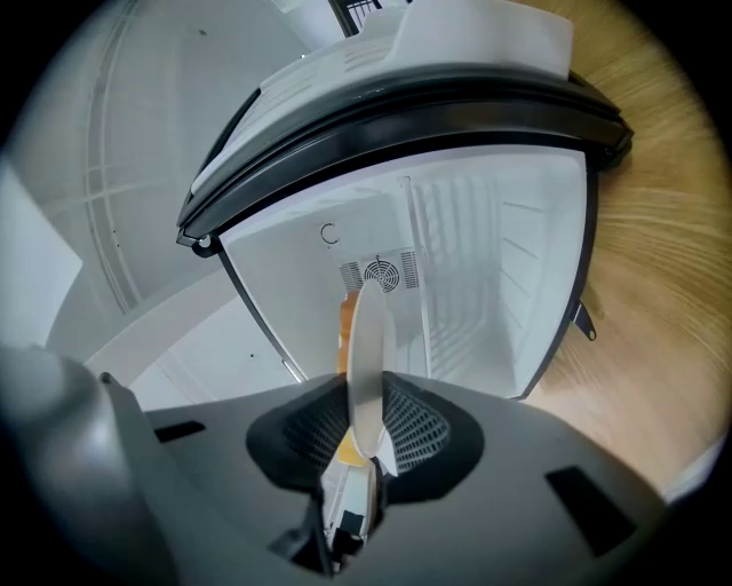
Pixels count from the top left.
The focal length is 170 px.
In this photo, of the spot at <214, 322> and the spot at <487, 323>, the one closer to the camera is the spot at <487, 323>.
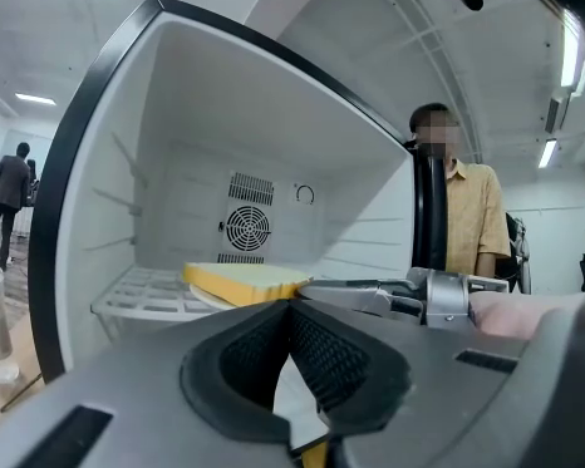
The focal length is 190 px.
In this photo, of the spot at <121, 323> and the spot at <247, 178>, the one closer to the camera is the spot at <121, 323>.
